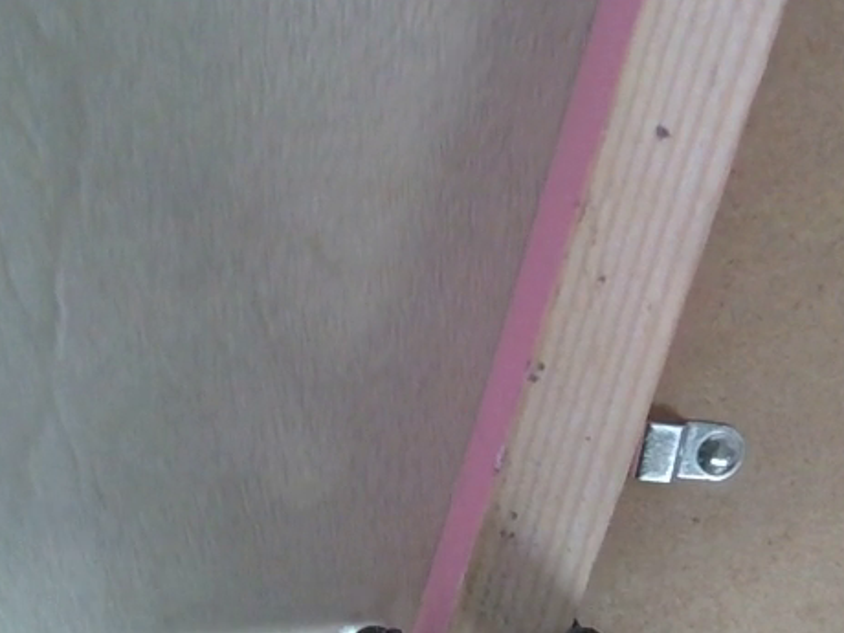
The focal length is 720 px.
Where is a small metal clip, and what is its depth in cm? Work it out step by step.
Position in the image: (681, 450)
Opposite edges: (641, 452), (744, 452)
Span in the image = 744 - 641 = 103 px
Physical span ≈ 1.4 cm
Distance from the camera = focal length * physical span / span in the image = 720 * 1.4 / 103 = 9.8 cm
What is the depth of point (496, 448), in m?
0.09
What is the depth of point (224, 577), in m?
0.10
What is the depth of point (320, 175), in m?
0.09
